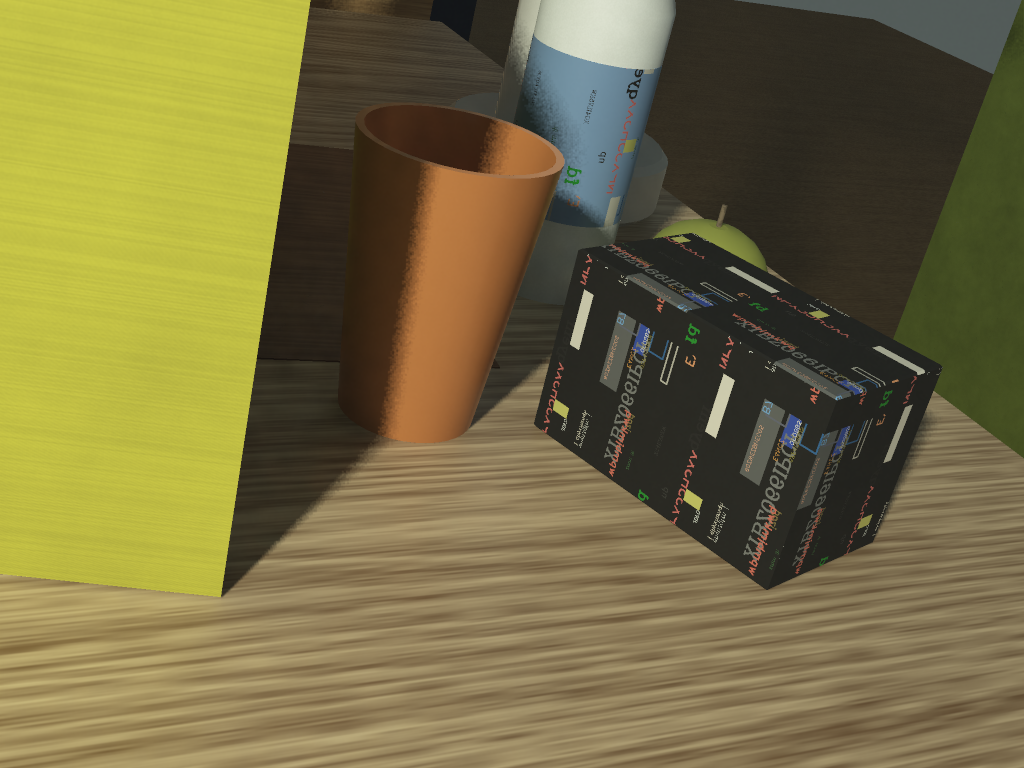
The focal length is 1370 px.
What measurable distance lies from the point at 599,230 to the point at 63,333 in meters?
0.328

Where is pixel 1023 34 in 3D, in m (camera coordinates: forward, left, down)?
(2.246, -0.837, -0.572)

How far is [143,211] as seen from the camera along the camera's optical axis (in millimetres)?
341

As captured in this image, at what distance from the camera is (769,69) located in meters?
4.916

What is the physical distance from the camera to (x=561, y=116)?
607mm

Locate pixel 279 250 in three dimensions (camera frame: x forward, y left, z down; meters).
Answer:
(0.630, 0.107, -0.061)

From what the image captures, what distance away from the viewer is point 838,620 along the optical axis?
1.505 ft

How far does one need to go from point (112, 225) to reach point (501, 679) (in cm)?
16.5

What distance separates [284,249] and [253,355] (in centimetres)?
27.8

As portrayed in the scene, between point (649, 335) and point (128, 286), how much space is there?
0.198m

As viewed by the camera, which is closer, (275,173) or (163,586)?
(275,173)

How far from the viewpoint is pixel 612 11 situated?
23.01 inches

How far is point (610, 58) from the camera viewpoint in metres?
0.594

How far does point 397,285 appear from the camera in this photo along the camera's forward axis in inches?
18.48

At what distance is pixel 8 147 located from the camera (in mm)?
329

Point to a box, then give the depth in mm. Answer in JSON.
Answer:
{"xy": [732, 402], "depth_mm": 462}

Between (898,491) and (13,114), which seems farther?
(898,491)

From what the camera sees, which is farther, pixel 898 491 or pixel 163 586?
pixel 898 491
